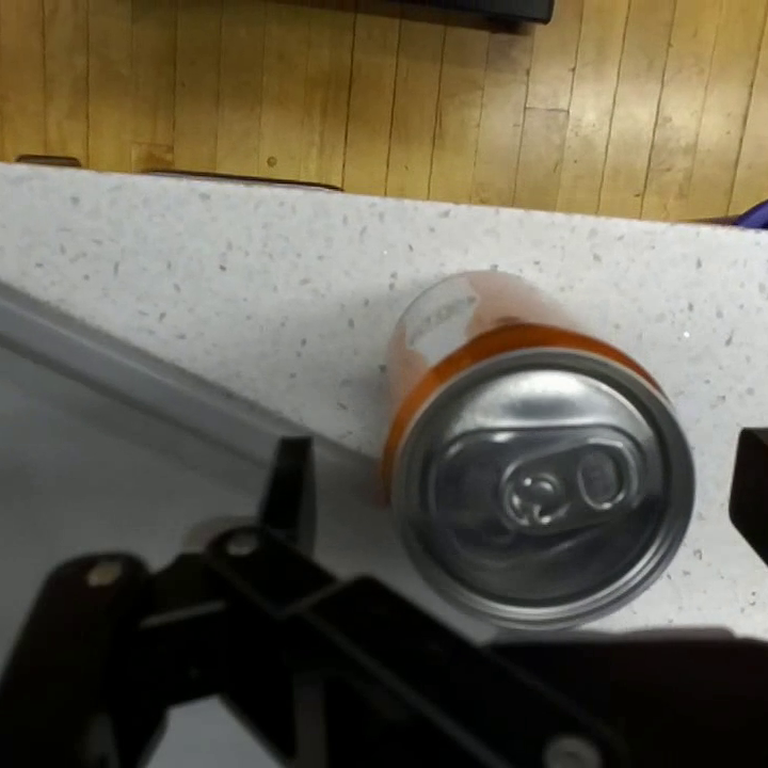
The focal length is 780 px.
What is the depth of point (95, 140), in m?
1.103
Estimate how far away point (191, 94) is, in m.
1.092
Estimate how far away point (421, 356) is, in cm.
16.5
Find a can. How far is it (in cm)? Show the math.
Position in the image: (539, 460)
Endpoints: (430, 582), (605, 343)
Size in the image = √((605 − 430)² + (582 − 343)²) = 296 px
True size ≈ 5.5 cm
Depth = focal length × true size ÷ size in the image = 780 × 5.5 ÷ 296 = 14.5 cm
